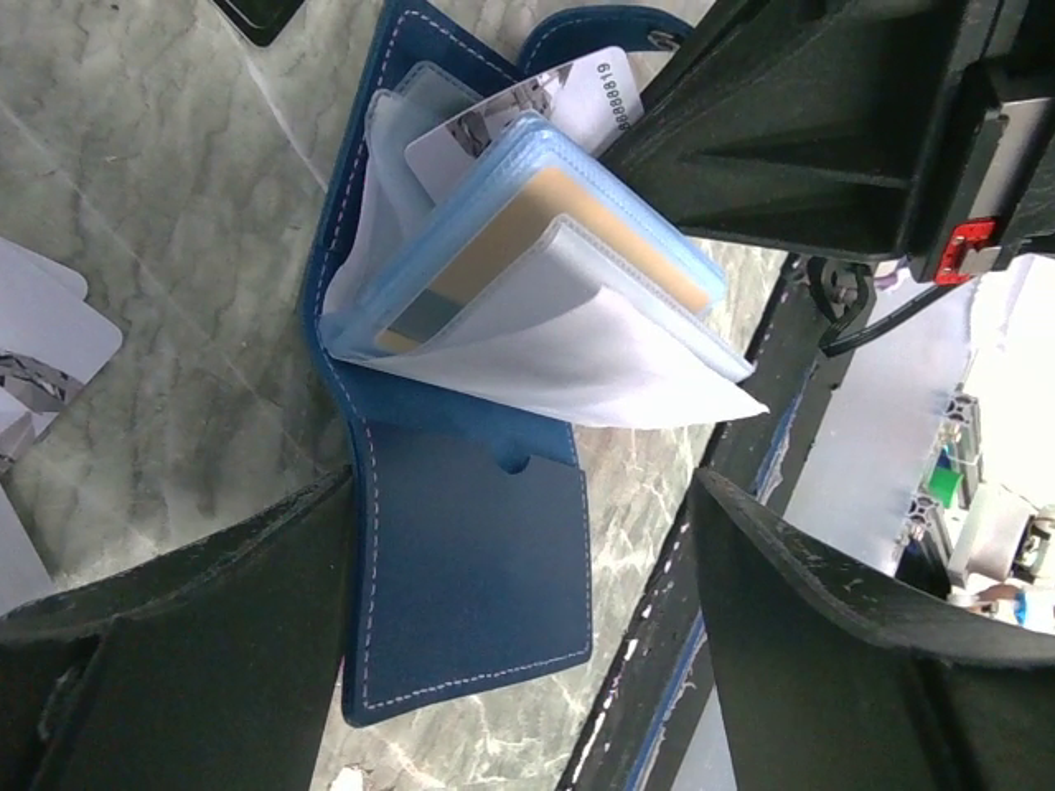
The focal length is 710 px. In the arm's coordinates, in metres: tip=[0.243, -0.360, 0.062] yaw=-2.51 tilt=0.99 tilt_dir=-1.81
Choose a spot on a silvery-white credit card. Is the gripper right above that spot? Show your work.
Silvery-white credit card: pixel (582, 94)
Spot straight below the gripper: (452, 453)
Offset right in the picture: about 0.034 m
Offset up in the picture: about 0.079 m
Picture right, in the arm's axes = (cos(yaw), sin(yaw)) = (cos(-2.51), sin(-2.51)) = (-0.807, -0.590)
Picture up, in the arm's axes = (-sin(yaw), cos(yaw)) = (0.590, -0.807)
Move = offset right * picture right + offset up * picture up = 0.034 * (-0.807, -0.590) + 0.079 * (0.590, -0.807) = (0.019, -0.084) m
New position = tip + move = (0.243, -0.360) + (0.019, -0.084) = (0.262, -0.444) m
Length of the move = sqrt(0.019^2 + (-0.084)^2) = 0.086 m
Lined up (within 0.02 m)? 0.086 >= 0.02, so no
